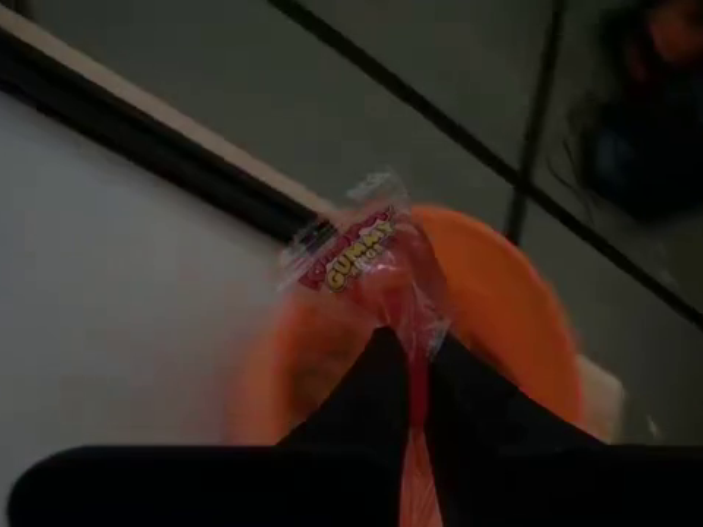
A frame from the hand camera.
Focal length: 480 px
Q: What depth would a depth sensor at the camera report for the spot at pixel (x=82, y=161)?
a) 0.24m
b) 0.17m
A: a)
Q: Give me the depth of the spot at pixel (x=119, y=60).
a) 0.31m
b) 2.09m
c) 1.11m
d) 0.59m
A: c)
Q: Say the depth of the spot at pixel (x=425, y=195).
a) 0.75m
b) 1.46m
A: b)
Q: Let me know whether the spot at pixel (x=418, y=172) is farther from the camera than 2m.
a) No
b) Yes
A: a)
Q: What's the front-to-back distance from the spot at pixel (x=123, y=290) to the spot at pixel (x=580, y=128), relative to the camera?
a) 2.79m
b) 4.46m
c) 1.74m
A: c)
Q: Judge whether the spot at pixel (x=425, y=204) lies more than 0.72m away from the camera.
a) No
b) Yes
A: b)
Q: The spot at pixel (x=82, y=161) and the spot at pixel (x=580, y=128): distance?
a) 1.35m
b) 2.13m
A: b)
